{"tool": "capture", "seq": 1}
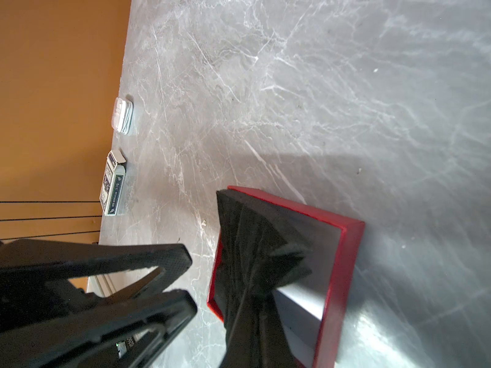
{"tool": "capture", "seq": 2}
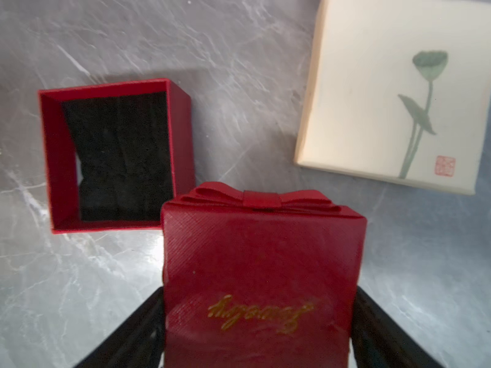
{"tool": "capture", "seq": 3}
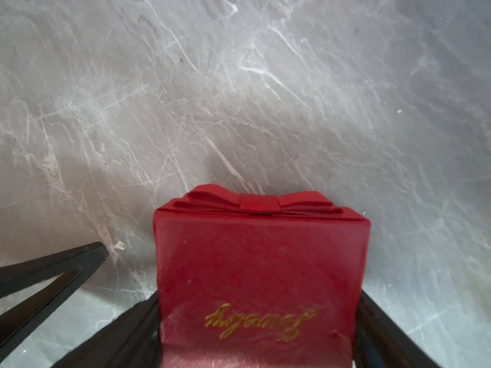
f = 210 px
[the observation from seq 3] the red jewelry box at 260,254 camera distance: 77 mm
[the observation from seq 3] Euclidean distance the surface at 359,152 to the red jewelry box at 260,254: 74 mm
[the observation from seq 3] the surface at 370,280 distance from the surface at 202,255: 97 mm
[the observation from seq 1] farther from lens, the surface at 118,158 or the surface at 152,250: the surface at 118,158
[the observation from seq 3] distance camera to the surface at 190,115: 123 mm
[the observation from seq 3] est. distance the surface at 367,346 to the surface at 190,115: 128 mm
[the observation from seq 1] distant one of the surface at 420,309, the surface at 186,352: the surface at 186,352
